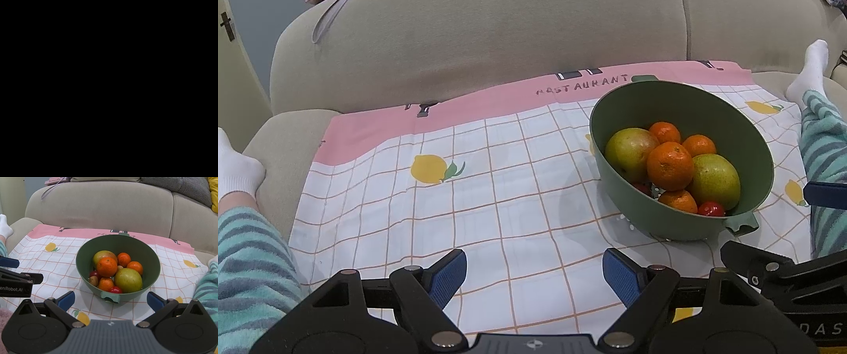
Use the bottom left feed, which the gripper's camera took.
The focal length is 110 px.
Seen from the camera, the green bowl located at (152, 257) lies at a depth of 274 mm.
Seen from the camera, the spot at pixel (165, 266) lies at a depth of 345 mm.
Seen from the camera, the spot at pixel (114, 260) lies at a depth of 253 mm.
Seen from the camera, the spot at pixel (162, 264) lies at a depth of 351 mm.
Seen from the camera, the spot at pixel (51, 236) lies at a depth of 465 mm.
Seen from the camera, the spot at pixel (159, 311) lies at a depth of 69 mm.
